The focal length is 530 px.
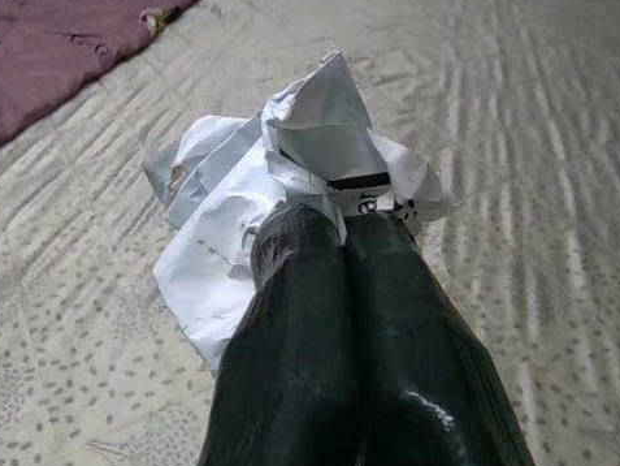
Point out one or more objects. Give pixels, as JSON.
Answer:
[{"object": "crumpled white paper", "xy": [268, 181]}]

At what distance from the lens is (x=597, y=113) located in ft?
2.718

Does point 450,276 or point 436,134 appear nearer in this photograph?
point 450,276

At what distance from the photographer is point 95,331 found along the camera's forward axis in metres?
0.496

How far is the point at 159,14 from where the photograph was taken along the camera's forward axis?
38.91 inches

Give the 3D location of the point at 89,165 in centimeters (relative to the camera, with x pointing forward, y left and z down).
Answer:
(67.9, 28.9, -8.7)

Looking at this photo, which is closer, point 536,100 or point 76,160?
point 76,160

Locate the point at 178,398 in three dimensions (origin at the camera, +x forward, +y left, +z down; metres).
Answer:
(0.451, 0.112, 0.140)

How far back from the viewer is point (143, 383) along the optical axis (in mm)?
459

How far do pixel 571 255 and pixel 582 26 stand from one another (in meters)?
0.713

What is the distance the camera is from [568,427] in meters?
0.450

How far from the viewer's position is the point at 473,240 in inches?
23.95

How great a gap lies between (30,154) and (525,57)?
84.4 centimetres

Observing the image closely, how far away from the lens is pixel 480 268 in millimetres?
575

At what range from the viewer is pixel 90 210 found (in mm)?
618

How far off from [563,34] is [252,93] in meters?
0.660

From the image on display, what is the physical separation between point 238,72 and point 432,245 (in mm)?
476

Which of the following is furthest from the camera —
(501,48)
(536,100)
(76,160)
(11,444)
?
(501,48)
